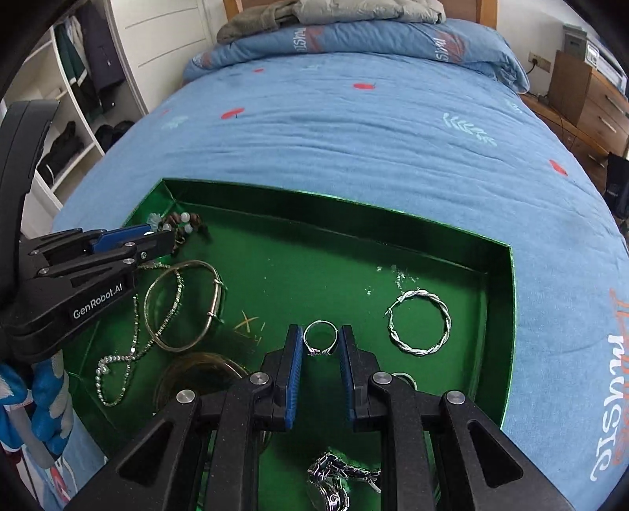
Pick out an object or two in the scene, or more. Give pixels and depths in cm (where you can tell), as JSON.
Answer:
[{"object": "silver chain", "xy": [134, 346]}, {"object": "small silver ring", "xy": [320, 340]}, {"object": "thin bangle", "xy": [185, 307]}, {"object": "silver trinket", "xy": [334, 480]}, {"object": "twisted silver hoop", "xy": [419, 322]}, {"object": "green tray", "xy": [354, 212], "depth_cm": 15.0}]

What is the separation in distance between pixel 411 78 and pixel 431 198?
0.470 metres

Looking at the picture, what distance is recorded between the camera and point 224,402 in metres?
0.060

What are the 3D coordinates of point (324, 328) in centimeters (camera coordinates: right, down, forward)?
(0.2, 3.5, 13.7)

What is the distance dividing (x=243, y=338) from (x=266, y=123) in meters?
0.297

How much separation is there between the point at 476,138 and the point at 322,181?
24.5 centimetres

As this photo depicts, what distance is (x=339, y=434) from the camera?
105 millimetres

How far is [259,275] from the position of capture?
16.1 centimetres

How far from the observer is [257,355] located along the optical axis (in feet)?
0.432

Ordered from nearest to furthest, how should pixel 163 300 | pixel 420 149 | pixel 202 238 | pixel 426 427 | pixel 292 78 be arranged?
pixel 426 427, pixel 163 300, pixel 202 238, pixel 420 149, pixel 292 78

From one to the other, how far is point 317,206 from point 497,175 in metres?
0.219

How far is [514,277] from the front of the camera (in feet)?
0.349

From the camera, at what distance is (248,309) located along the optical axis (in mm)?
148

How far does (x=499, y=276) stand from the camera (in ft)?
0.400

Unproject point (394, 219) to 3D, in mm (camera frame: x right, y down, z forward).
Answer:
(45, -30, 142)

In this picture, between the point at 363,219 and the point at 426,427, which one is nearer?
the point at 426,427

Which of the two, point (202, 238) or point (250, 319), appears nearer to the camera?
point (250, 319)

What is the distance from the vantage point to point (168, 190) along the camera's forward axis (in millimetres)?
200
